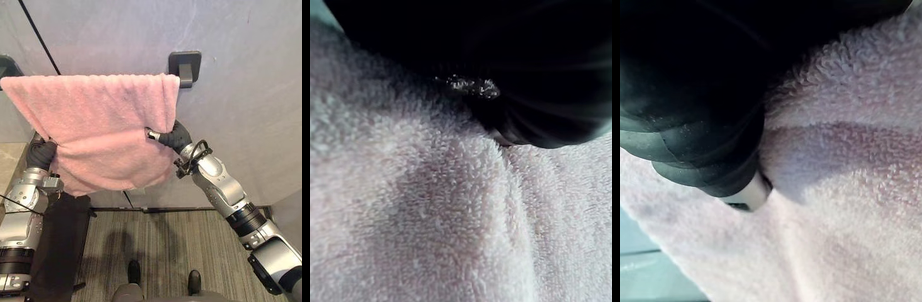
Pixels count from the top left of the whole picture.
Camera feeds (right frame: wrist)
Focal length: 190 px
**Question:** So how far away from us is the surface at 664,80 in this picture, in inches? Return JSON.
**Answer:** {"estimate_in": 2}

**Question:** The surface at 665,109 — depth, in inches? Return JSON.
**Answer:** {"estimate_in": 2}

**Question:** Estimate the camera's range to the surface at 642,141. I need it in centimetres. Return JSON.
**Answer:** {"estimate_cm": 6}

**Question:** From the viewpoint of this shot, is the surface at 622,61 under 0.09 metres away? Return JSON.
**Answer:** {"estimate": true}

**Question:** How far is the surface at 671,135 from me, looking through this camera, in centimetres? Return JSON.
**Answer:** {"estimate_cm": 6}

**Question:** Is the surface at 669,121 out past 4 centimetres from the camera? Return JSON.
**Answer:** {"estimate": true}

